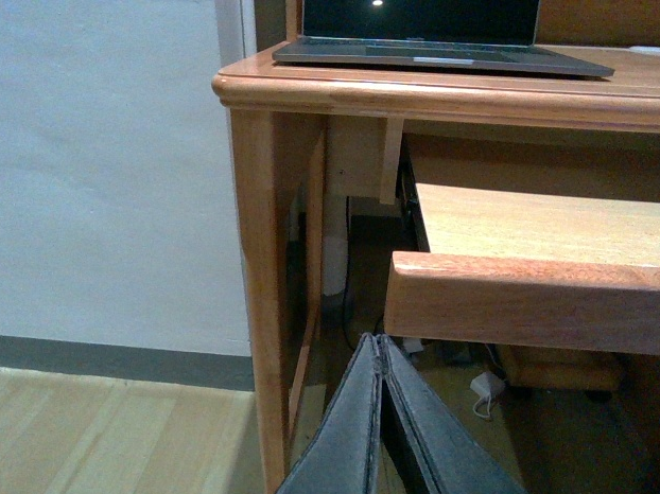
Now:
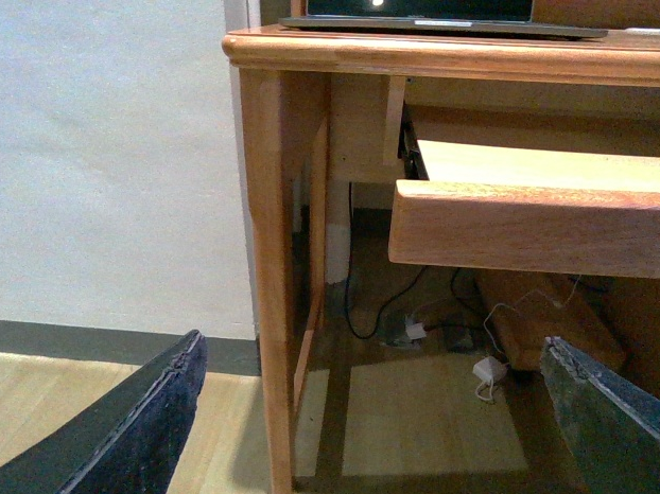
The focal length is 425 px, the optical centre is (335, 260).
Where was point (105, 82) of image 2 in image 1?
[95, 99]
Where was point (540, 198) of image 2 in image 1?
[545, 278]
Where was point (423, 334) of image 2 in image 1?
[421, 348]
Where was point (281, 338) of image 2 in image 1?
[275, 371]
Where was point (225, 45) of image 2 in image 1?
[215, 85]
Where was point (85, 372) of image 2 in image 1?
[78, 386]
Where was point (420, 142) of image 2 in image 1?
[419, 187]
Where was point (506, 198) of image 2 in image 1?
[509, 277]
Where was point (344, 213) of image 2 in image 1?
[341, 226]
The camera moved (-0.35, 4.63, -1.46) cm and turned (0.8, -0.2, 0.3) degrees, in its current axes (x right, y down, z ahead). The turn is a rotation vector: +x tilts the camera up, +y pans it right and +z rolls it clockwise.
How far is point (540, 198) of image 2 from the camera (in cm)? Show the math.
Same point in image 1: (545, 278)
Lens distortion: small
Corrected for the turn = (545, 278) rotated by (-0.8, 0.2, -0.3) degrees = (547, 283)
Parallax in y = 283 - 198 = 85 px
Pixels from centre = 283 - 260 = 23 px
Depth = (focal length · move down - pixels from centre · move ahead) / parallax = (425 · 4.63 - 23 · (-1.46)) / 85 = (1967.75 - (-33.58)) / 85 = 2001.33 / 85 = 23.5 cm
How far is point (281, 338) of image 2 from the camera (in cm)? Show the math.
Same point in image 1: (275, 371)
Lens distortion: small
Corrected for the turn = (275, 371) rotated by (-0.8, 0.2, -0.3) degrees = (277, 378)
Parallax in y = 378 - 338 = 40 px
Pixels from centre = 378 - 260 = 118 px
Depth = (focal length · move down - pixels from centre · move ahead) / parallax = (425 · 4.63 - 118 · (-1.46)) / 40 = (1967.75 - (-172.28)) / 40 = 2140.03 / 40 = 53.5 cm
